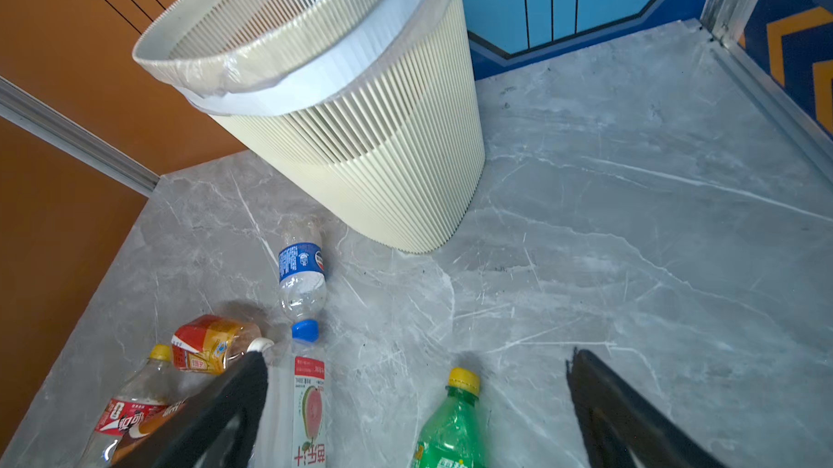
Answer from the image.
**Question:** If the yellow cap at [462, 378] stays put and the wahaha bottle at [211, 340] is nudged sideways toward it, is the wahaha bottle at [211, 340] nudged right or left?
A) right B) left
**Answer:** A

**Question:** If the gripper swept sideways toward the wahaha bottle at [211, 340], which of its sides, left or right, would the gripper reach first, as seen from the camera?
A) left B) right
**Answer:** B

**Question:** Which of the green bottle at [449, 451] or the wahaha bottle at [211, 340] could a straight wire from the camera reach only using the longer length?
A) the green bottle B) the wahaha bottle
**Answer:** B

**Question:** If the screen darkens row by row starting at the top, which of the green bottle at [449, 451] or the yellow cap at [462, 378] goes dark first?
A) the green bottle B) the yellow cap
**Answer:** B

